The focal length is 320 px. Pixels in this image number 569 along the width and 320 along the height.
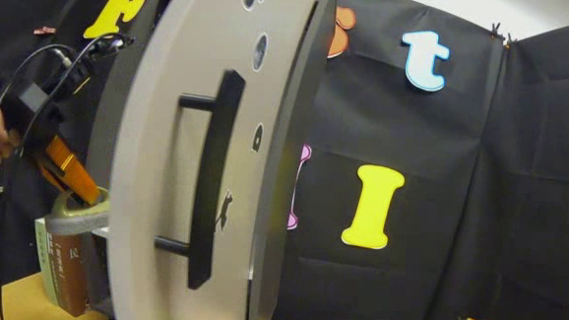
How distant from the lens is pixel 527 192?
69.5cm

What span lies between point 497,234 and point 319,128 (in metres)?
0.664

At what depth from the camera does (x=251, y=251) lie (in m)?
0.452

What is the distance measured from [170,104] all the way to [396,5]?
107.1 cm

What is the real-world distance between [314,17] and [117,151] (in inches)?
16.95

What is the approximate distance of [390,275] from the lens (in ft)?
3.106

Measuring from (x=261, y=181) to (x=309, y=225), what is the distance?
531 mm

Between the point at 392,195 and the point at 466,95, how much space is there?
1.570 feet

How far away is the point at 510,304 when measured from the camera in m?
0.623

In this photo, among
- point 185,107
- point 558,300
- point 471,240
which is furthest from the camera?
point 471,240

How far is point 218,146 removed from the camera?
0.591ft

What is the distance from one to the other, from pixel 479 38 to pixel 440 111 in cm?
40.0

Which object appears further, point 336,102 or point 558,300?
point 336,102

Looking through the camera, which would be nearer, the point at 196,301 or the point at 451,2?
the point at 196,301

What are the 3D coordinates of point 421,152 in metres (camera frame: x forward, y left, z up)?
(0.934, -0.434, 0.033)

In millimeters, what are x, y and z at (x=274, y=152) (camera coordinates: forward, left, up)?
(461, 16, 13)

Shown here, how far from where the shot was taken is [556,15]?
95.2 cm

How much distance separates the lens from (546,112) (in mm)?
679

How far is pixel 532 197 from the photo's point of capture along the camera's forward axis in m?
0.672

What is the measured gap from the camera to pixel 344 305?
94.9 centimetres

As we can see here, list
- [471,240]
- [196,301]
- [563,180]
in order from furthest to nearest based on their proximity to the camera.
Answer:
[471,240] → [563,180] → [196,301]

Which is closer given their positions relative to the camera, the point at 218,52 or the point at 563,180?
the point at 218,52

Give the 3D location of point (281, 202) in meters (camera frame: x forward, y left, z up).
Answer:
(0.545, 0.007, -0.083)
